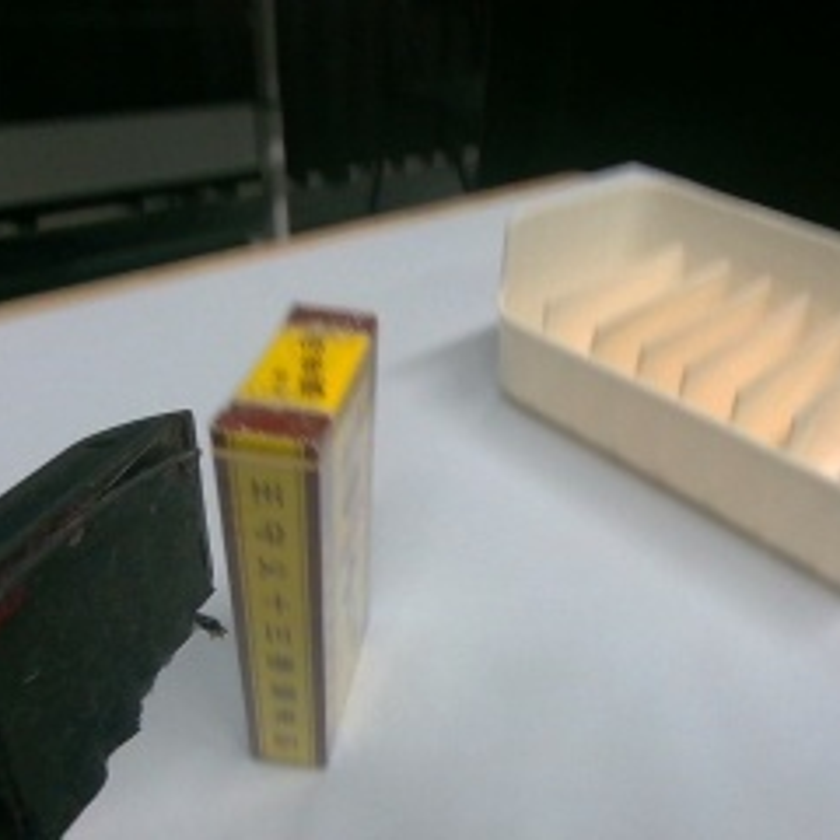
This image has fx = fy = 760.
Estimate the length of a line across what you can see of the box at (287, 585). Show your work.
Actual span ≈ 13.3 cm
Edge pixels: (282, 764), (297, 305)
Span in pixels = √((297 - 282)² + (764 - 305)²) = 459 px
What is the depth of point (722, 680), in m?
0.265
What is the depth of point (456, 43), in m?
2.609
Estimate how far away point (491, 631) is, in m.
0.273
